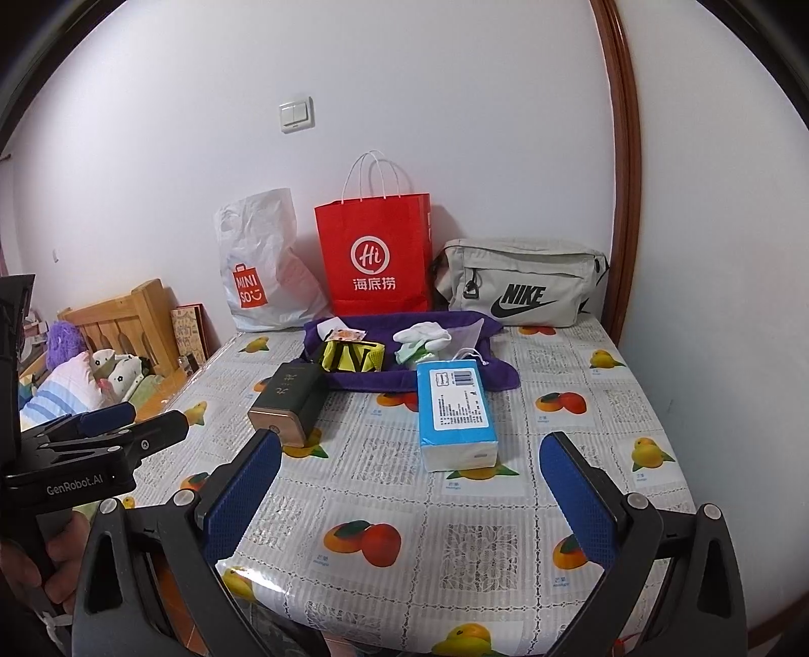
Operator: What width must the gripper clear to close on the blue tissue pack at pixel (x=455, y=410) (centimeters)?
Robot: About 8.7 cm
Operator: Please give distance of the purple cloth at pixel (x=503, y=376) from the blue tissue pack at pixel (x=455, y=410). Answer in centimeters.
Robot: About 14.8 cm
